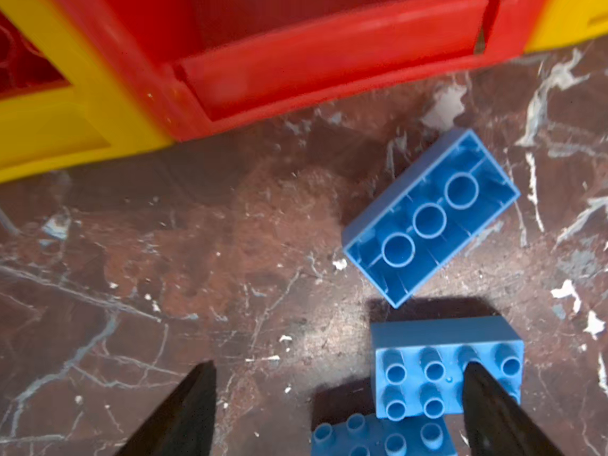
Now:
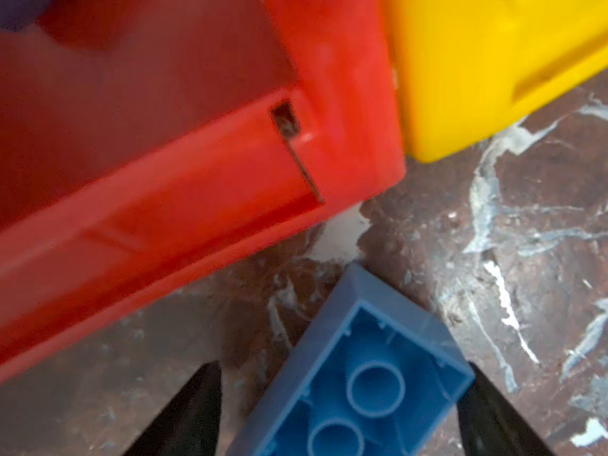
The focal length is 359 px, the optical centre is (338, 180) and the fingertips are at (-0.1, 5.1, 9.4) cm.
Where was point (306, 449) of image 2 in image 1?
[410, 220]
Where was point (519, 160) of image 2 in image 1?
[562, 93]
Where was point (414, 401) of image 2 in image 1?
[479, 207]
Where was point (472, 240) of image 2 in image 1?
[522, 137]
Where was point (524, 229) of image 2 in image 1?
[555, 138]
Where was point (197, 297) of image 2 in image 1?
[345, 129]
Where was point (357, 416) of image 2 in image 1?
[446, 206]
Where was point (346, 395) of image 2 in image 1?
[443, 190]
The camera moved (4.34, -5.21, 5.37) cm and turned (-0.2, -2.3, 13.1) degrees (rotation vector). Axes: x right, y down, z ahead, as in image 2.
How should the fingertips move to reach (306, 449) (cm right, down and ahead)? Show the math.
Same point in image 1: (410, 220)
Lens distortion: small
With the camera's turn undone = (410, 220) rotated by (0.2, 2.3, -13.1) degrees = (432, 200)
Parallax in y = 200 − 449 = -249 px
Pixels from centre = 200 − 180 = 20 px
Depth = (focal length × move down − pixels from centre × move ahead) / parallax = (359 × (-5.21) − 20 × 5.37) / (-249) = (-1870.39 − 107.4) / (-249) = -1977.79 / (-249) = 7.9 cm
Right of the camera ≈ -0.7 cm
Down from the camera ≈ 5.6 cm
From the fingertips = (right, down, depth) − fingertips = (-0.7, 5.6, 7.9) − (-0.1, 5.1, 9.4) = (-0.6, 0.5, -1.5) cm
Between the fingers? yes
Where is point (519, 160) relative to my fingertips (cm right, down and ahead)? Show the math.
Same point in image 1: (562, 93)
Lens distortion: small
With the camera's turn undone = (562, 93) rotated by (0.2, 2.3, -13.1) degrees = (556, 38)
Parallax in y = 38 − 160 = -122 px
Pixels from centre = 38 − 180 = -142 px
Depth = (focal length × move down − pixels from centre × move ahead) / parallax = (359 × (-5.21) − (-142) × 5.37) / (-122) = (-1870.39 − (-762.54)) / (-122) = -1107.85 / (-122) = 9.1 cm
Right of the camera = (x − centre x) × depth / focal length = (519 − 338) × 9.1 / 359 = 4.6 cm
Down from the camera = (y − centre y) × depth / focal length = (160 − 180) × 9.1 / 359 = -0.5 cm
From the fingertips = (right, down, depth) − fingertips = (4.6, -0.5, 9.1) − (-0.1, 5.1, 9.4) = (4.7, -5.6, -0.3) cm
Between the fingers? no
